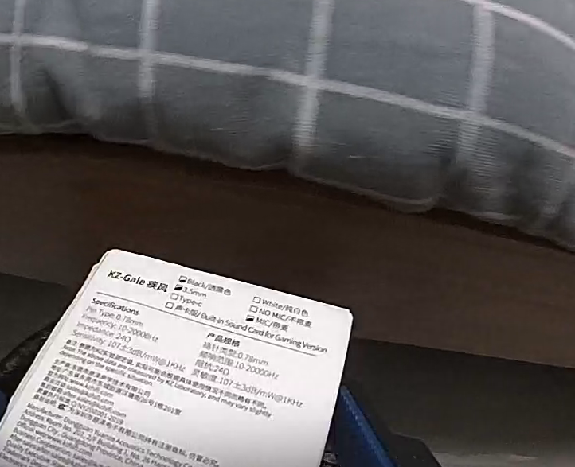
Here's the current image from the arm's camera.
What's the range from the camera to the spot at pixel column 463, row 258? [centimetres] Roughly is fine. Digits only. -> 23
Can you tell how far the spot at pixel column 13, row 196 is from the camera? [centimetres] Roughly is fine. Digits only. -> 22
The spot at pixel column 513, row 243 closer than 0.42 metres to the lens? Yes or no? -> Yes
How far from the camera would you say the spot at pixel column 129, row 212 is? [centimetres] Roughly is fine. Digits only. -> 23
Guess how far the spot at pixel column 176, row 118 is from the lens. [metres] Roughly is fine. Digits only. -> 0.14
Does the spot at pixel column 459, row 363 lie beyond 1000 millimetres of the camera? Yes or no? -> No
